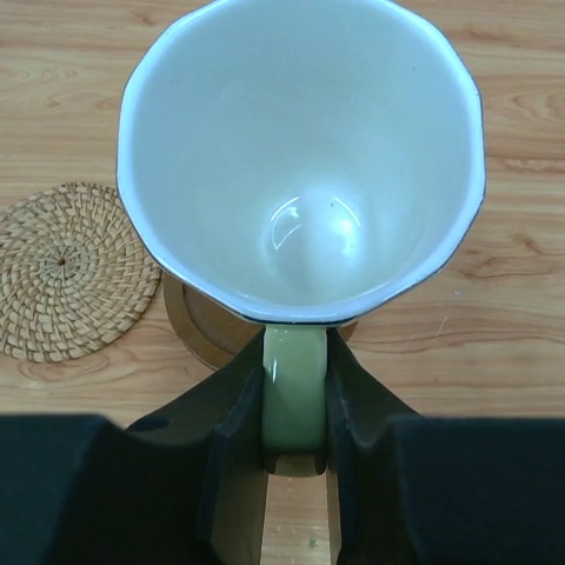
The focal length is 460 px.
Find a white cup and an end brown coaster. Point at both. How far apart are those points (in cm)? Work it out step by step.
White cup: at (303, 152), depth ≈ 14.1 cm
End brown coaster: at (211, 332), depth ≈ 23.7 cm
Gap across the image ≈ 8.4 cm
Depth gap = 23.7 − 14.1 = 9.6 cm
Straight-line distance = √(gap across the image² + depth gap²) = √(8.4² + 9.6²) = 12.8 cm
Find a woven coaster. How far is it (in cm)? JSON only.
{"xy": [61, 276], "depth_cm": 25.0}
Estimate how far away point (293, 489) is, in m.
0.22
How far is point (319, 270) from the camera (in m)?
0.14
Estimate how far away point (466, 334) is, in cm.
25.2
